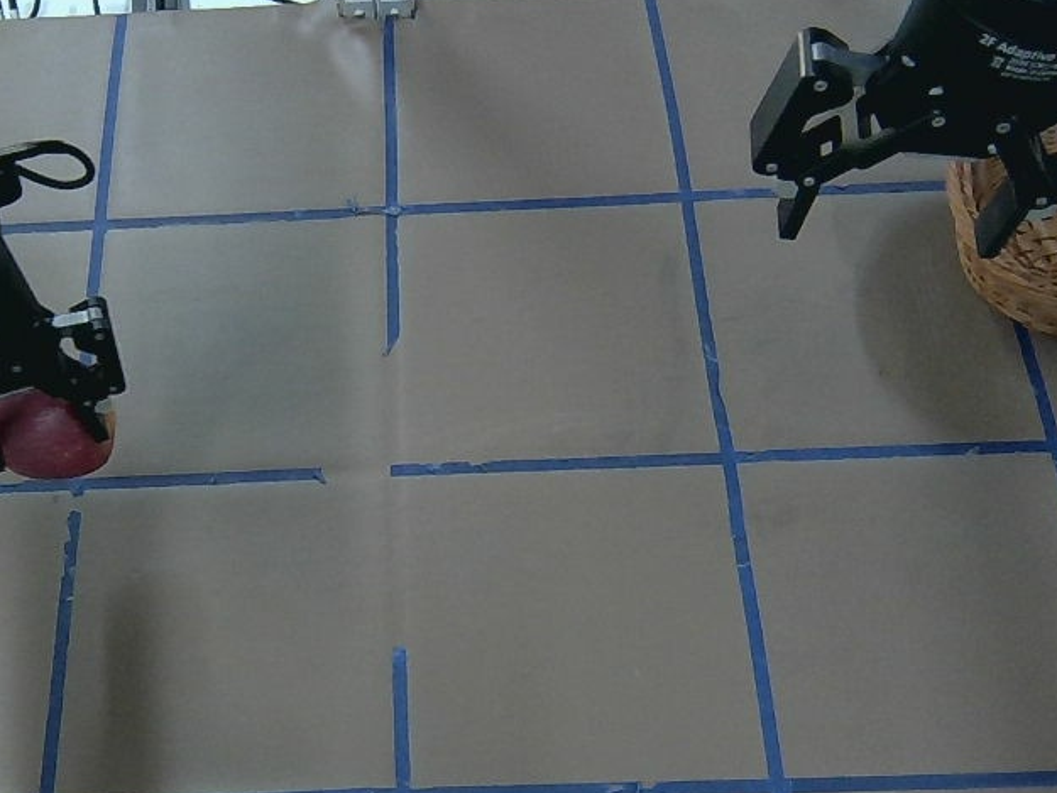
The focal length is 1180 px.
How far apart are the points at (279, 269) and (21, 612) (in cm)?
33.9
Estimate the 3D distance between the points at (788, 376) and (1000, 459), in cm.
15.9
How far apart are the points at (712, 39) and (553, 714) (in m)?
0.622
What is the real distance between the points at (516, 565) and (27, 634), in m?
0.354
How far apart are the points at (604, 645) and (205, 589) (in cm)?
28.7
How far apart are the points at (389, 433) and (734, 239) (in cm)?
32.4
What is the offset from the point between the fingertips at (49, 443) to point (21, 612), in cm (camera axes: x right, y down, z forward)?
-5.0, 11.9, 10.6
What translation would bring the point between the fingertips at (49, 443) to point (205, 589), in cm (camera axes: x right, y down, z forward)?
8.5, 10.1, 10.3
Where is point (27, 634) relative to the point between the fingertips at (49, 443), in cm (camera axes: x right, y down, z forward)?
-4.2, 13.4, 9.7
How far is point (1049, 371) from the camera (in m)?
0.892
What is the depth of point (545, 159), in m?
0.994
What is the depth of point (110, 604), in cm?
85.5
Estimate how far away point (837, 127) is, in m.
0.507
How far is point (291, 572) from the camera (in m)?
0.859
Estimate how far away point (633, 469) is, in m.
0.872
